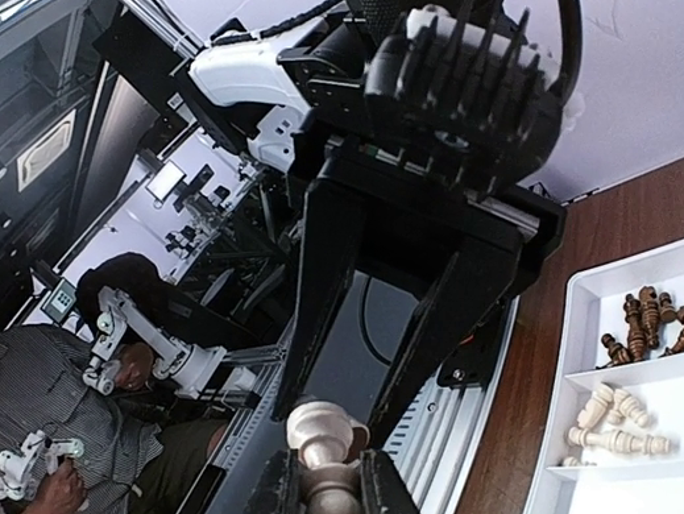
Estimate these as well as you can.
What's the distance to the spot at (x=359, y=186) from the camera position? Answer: 14.0cm.
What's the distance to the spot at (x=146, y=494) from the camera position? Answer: 86.6cm.
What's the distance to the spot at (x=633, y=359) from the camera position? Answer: 30.5cm.
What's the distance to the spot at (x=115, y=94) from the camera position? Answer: 373.8cm.
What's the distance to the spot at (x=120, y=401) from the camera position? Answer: 108.1cm.
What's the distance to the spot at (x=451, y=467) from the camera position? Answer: 39.3cm.
